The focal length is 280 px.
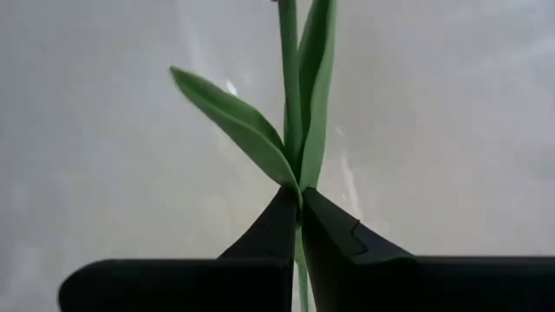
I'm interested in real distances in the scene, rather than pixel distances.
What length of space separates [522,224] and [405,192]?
91 mm

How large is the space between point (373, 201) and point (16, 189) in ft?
1.006

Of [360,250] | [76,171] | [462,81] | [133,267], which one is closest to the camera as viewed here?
[133,267]

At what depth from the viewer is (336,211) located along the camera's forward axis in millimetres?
82

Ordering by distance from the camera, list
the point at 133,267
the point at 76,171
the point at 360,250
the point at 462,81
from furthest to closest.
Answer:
the point at 76,171, the point at 462,81, the point at 360,250, the point at 133,267

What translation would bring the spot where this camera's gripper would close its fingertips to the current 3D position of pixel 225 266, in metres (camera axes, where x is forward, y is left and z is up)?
(-0.075, 0.017, 0.005)

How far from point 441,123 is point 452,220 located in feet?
0.251

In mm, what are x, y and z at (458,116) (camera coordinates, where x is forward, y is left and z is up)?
(204, -133, 27)

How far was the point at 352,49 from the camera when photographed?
20.4cm

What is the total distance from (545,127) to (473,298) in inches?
9.39

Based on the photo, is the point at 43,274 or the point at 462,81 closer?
the point at 462,81

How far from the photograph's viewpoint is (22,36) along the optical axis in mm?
223

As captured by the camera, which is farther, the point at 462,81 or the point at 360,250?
the point at 462,81

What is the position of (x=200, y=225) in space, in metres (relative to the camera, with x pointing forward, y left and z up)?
(0.236, 0.064, -0.061)

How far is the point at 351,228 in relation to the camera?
2.82 inches

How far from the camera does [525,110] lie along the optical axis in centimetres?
20.0

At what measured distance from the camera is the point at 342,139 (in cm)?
21.5

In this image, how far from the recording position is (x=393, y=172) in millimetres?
215

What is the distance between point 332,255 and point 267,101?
0.532 feet

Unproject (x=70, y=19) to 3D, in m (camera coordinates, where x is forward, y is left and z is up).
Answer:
(0.218, 0.161, 0.105)

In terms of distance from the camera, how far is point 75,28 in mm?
219

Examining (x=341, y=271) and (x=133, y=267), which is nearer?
(x=133, y=267)

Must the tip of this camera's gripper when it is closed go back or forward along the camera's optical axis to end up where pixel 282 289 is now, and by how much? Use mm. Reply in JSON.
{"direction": "back", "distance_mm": 75}

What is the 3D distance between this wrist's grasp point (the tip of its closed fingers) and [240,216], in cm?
13.3

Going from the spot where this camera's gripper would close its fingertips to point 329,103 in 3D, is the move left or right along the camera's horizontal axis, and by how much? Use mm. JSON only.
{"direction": "right", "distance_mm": 29}

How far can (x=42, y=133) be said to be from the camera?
0.771 feet

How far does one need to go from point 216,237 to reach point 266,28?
0.563 feet
